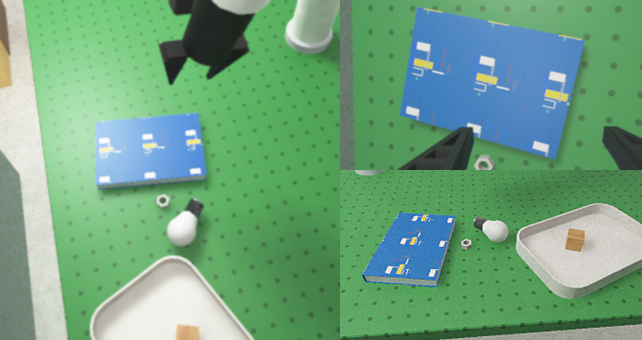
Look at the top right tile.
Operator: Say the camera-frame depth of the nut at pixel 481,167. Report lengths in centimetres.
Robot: 29.4 centimetres
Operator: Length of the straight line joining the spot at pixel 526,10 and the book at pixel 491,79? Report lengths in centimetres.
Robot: 8.6 centimetres
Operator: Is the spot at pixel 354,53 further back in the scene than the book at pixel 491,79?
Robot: yes
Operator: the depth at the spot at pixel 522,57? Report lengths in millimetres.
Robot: 255 millimetres
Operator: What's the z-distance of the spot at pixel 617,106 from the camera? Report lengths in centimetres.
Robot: 25.1 centimetres
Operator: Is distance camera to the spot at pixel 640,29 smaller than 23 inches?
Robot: yes
